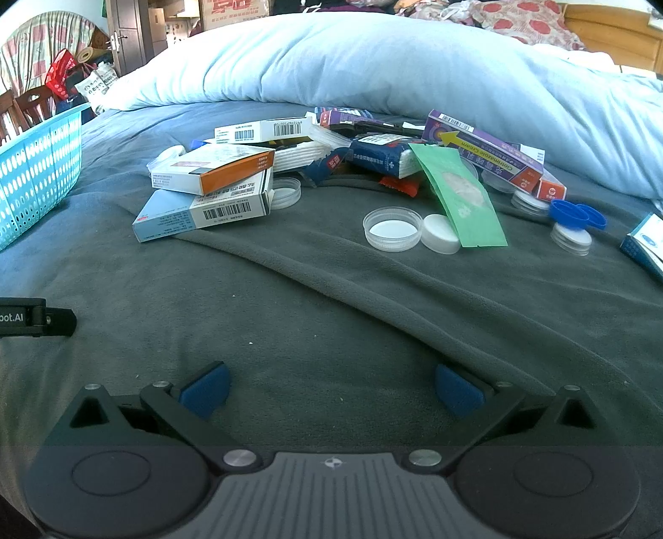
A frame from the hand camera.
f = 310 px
The grey blanket located at column 331, row 300 has a depth from the camera of 16.7 cm.
The distance between the camera and point column 178, row 287 comes out to 18.0 cm.
Relative to point column 249, row 339, point column 510, row 94 is further back by 22.2 cm.
In this image, the depth of point column 256, row 164 is roughly 23.4 cm.
The distance from the camera to point column 380, row 139 is 26.1 cm.
Along the camera's viewing axis, point column 370, row 354 is 14.2 cm out.
By my estimate, point column 90, row 129 is 70.9 cm from the camera.
From point column 510, row 94 to point column 90, row 129 it is 111.3 cm.
